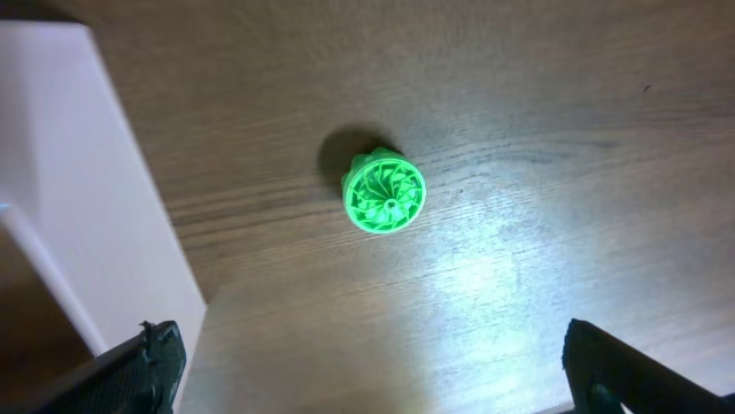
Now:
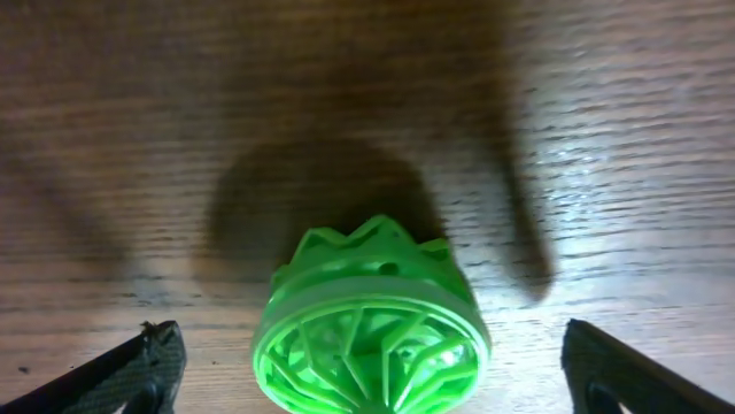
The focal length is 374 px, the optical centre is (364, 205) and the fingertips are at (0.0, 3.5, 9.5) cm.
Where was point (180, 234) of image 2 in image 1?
[305, 164]
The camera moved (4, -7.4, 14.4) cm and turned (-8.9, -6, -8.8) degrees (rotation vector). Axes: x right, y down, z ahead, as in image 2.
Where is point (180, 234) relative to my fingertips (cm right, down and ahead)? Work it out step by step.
Same point in image 1: (305, 164)
Lens distortion: small
With the camera's turn undone = (305, 164) rotated by (8.9, 6, 8.8) degrees = (355, 99)
Disparity in x = 355 - 180 = 175 px
Pixels from centre = 355 - 364 = -9 px
Depth = (focal length · move right - pixels from centre · move ahead) / disparity = (374 · 4 - (-9) · 14.4) / 175 = (1496 - (-129.6)) / 175 = 1625.6 / 175 = 9.3 cm
Right of the camera = (x - centre x) · depth / focal length = (180 - 364) · 9.3 / 374 = -4.6 cm
Down from the camera = (y - centre y) · depth / focal length = (234 - 205) · 9.3 / 374 = 0.7 cm
Offset = (right, down, depth) - fingertips = (-4.6, 0.7, 9.3) - (0.0, 3.5, 9.5) = (-4.6, -2.8, -0.2) cm
Between the fingers? no
